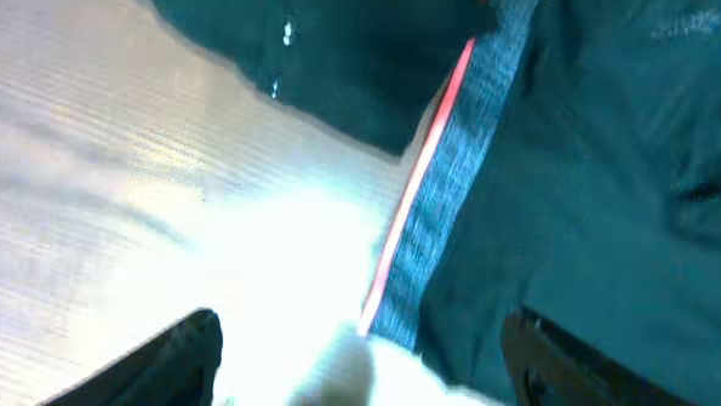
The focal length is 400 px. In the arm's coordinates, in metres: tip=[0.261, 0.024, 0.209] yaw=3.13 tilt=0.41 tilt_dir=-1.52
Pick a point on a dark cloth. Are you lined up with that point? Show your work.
Dark cloth: pixel (598, 238)
Spot straight below the gripper: (368, 218)
Offset right in the image ≈ 0.179 m
Offset up in the image ≈ -0.012 m
Image right, in the arm's axes = (cos(yaw), sin(yaw)) = (cos(3.13), sin(3.13)) = (-1.000, 0.012)
Image up, in the arm's axes = (-sin(yaw), cos(yaw)) = (-0.012, -1.000)
Move = offset right × image right + offset up × image up = 0.179 × (-1.000, 0.012) + (-0.012) × (-0.012, -1.000) = (-0.179, 0.014) m
Goal = tip + move = (0.261, 0.024) + (-0.179, 0.014) = (0.082, 0.038) m
Length of the move = √((-0.179)² + 0.014²) = 0.180 m
Lined up (within 0.02 m)? 0.180 ≥ 0.02, so no
